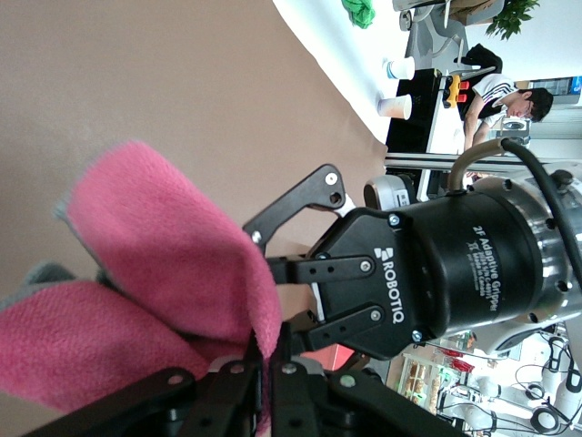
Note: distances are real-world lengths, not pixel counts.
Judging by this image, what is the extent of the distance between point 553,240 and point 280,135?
0.592 m

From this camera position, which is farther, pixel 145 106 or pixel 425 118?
pixel 425 118

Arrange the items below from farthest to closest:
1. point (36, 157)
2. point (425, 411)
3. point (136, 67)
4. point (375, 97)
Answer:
1. point (375, 97)
2. point (136, 67)
3. point (36, 157)
4. point (425, 411)

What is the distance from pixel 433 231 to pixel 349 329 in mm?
70

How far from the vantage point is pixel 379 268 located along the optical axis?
0.196 meters

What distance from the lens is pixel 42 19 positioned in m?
0.361

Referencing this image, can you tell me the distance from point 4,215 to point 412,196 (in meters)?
0.393

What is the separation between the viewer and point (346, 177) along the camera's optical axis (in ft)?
3.300

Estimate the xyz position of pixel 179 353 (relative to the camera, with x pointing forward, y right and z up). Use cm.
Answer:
(15.0, -4.9, -5.6)

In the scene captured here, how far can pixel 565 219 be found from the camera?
18.0cm

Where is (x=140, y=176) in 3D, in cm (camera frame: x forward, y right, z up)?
(15.1, -6.6, 2.0)

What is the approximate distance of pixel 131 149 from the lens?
0.153 meters

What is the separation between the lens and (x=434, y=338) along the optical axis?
199mm

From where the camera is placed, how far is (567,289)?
190 mm

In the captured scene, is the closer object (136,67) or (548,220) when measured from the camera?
(548,220)

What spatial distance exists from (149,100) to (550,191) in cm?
46.2

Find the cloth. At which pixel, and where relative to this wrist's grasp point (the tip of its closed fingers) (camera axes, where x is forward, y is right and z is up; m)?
[165, 247], offset (-0.010, -0.046, 0.051)

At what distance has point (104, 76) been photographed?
41.9 cm
